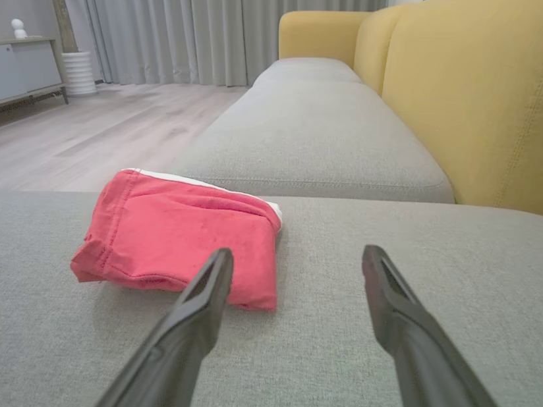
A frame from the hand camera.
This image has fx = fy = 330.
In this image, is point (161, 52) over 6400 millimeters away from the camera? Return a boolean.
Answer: False
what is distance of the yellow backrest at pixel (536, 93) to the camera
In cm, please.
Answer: 45.1
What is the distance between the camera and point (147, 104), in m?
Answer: 2.834
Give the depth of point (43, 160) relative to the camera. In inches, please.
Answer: 66.4
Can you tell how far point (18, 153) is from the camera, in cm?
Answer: 180.0
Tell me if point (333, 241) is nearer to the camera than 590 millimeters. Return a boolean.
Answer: True
